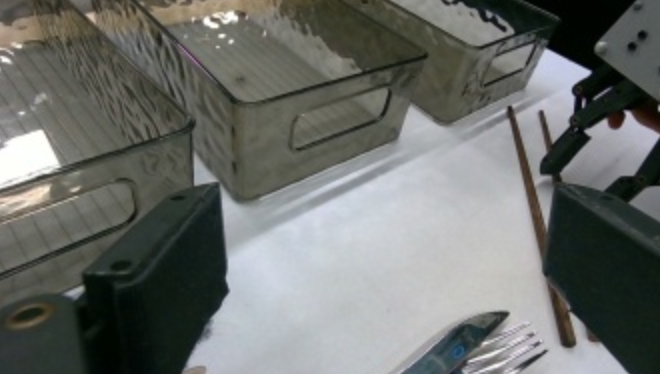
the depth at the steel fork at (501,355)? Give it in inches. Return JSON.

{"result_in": 8.9}

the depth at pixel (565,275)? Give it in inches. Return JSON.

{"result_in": 3.5}

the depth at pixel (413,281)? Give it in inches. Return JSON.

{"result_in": 10.0}

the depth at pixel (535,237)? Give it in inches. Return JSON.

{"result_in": 11.6}

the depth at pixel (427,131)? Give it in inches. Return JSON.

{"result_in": 14.5}

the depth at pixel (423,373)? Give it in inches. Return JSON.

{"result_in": 8.3}

